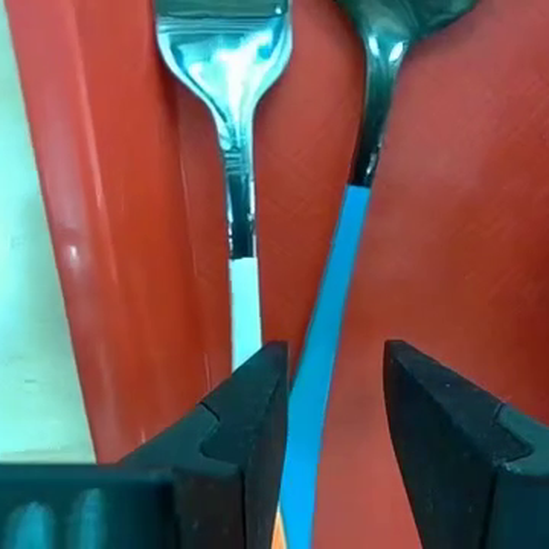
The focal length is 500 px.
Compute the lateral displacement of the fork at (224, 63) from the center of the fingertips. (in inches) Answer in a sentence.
That's 1.0 inches to the left.
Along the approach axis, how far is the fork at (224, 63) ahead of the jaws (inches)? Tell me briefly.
About 0.5 inches, forward only.
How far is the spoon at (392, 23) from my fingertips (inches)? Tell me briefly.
Roughly 2.9 inches.
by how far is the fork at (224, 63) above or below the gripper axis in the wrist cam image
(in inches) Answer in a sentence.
It's 2.5 inches up.
